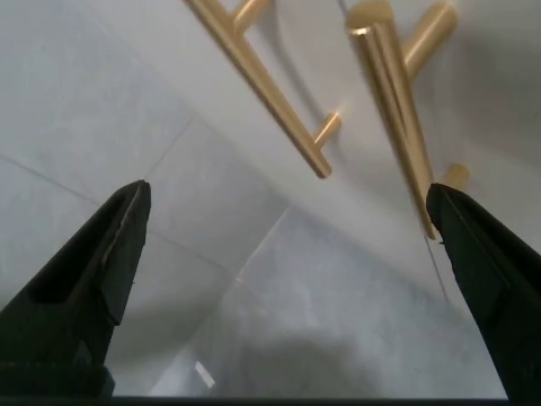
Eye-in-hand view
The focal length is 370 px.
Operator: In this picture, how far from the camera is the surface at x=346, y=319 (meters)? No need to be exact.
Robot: 0.76
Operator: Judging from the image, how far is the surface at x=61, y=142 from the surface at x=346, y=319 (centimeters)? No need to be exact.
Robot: 61
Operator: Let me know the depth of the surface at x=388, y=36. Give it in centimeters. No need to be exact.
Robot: 10
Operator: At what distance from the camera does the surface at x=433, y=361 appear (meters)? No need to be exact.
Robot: 0.66
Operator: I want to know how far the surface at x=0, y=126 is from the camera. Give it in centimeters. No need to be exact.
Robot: 45
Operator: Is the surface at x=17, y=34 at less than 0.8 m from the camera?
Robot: Yep.
